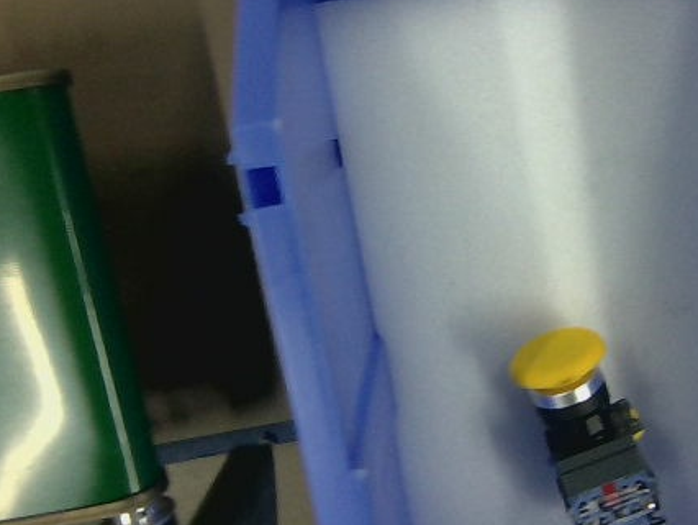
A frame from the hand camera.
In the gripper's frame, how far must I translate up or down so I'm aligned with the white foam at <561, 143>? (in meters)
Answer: Up by 0.06 meters.
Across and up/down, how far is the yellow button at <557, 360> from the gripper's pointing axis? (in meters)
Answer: Right by 0.03 meters; down by 0.02 meters.
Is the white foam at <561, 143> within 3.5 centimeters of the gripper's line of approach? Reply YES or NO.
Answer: NO.
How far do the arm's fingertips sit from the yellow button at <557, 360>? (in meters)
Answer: 0.13 meters.
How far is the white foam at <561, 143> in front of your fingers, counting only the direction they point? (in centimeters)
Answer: 15 centimeters.
